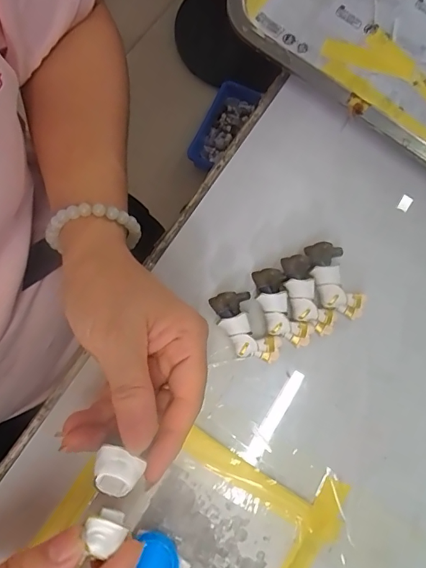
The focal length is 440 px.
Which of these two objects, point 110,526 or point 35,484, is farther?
point 35,484

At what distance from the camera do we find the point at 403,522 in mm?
249

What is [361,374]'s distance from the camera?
0.268 m

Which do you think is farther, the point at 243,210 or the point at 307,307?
the point at 243,210

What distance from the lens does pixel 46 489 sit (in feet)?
0.855

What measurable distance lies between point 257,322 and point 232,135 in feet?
3.232

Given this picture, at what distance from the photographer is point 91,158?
27.3 cm

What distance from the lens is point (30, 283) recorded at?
333 millimetres

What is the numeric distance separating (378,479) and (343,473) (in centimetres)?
2.1

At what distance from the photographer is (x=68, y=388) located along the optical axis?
0.876ft

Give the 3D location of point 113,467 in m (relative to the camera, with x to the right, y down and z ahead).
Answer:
(-0.044, 0.081, 0.194)

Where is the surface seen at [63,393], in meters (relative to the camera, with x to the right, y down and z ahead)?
(-0.091, 0.067, 0.267)

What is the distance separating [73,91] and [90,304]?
6.07 inches

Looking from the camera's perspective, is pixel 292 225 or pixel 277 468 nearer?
pixel 277 468

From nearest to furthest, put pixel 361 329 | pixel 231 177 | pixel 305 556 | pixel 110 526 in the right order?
pixel 110 526, pixel 305 556, pixel 361 329, pixel 231 177

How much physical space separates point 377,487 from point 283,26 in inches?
12.50

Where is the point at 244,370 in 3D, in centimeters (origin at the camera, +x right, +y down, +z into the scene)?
(1.9, 5.3, 26.7)

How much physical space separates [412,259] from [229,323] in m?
0.125

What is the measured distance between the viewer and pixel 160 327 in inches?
8.60

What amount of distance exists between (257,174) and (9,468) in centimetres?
24.2

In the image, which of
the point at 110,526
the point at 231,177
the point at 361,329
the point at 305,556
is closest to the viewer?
the point at 110,526

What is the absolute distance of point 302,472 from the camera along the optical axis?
0.253 metres

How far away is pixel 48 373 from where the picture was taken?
0.383 metres
